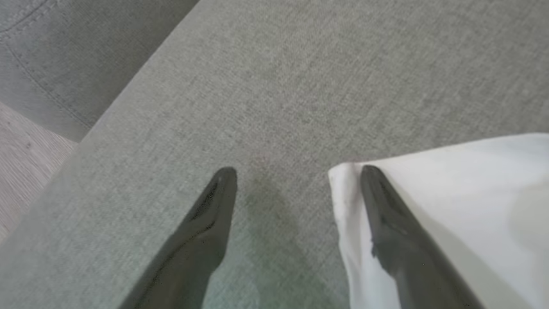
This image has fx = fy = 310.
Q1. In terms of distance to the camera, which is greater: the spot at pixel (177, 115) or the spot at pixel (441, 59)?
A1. The spot at pixel (177, 115)

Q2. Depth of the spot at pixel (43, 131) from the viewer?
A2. 57.7 cm

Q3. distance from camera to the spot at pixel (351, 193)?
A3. 9.7 cm

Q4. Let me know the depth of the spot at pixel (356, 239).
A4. 9.2 cm

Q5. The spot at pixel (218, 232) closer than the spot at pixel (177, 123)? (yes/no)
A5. Yes

